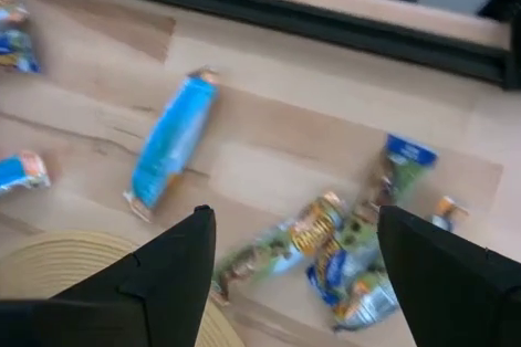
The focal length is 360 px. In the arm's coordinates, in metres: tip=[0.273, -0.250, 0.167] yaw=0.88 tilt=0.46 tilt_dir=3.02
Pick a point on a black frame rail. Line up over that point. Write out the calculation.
Black frame rail: pixel (520, 67)
Where the gripper would land: (343, 193)
Gap right in the picture ≈ 0.111 m
Gap up in the picture ≈ 0.082 m
Picture right, in the arm's axes = (cos(yaw), sin(yaw)) = (cos(0.88), sin(0.88)) = (0.637, 0.771)
Picture up, in the arm's axes = (-sin(yaw), cos(yaw)) = (-0.771, 0.637)
Move = gap right × picture right + gap up × picture up = 0.111 × (0.637, 0.771) + 0.082 × (-0.771, 0.637) = (0.007, 0.138) m
New position = tip + move = (0.273, -0.250) + (0.007, 0.138) = (0.280, -0.112) m
Distance to move = √(0.007² + 0.138²) = 0.138 m
Lined up to begin with (within 0.02 m)? 0.138 ≥ 0.02, so no
